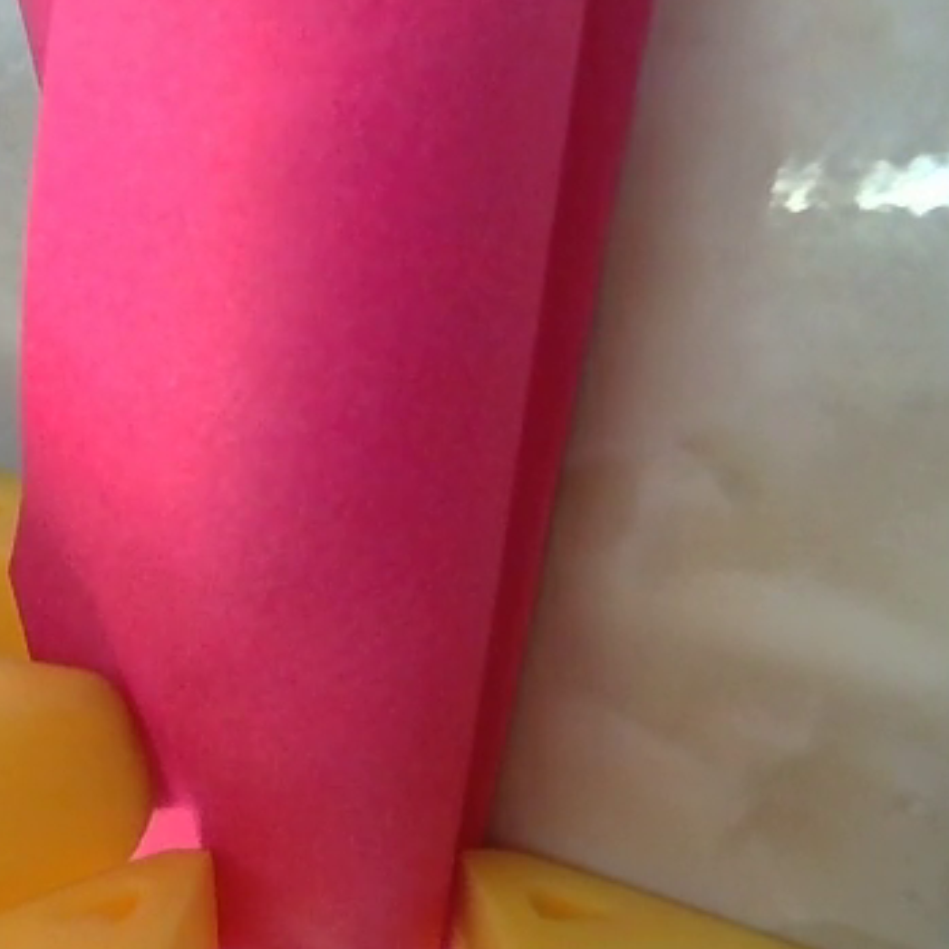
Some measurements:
<question>how should the end effector move to reach the pink paper seen at column 316, row 61, relative to itself
Answer in metres. No need to be exact.</question>
<answer>left: 0.00 m, up: 0.07 m and forward: 0.00 m</answer>
